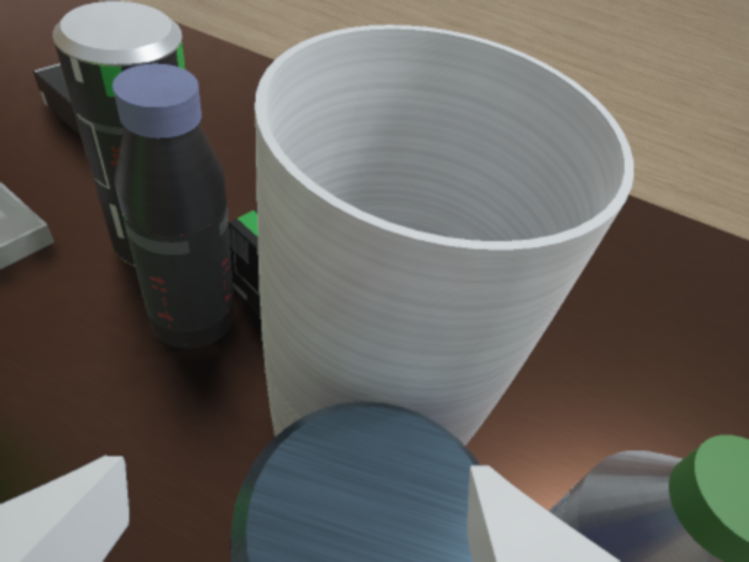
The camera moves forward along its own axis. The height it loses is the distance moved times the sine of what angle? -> approx. 48 deg
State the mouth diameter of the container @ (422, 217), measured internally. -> approx. 0.101 meters
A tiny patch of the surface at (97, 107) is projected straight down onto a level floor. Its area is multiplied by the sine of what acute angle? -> approx. 0 deg
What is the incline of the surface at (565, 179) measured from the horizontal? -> approx. 90 deg
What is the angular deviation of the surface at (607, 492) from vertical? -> approx. 32 deg
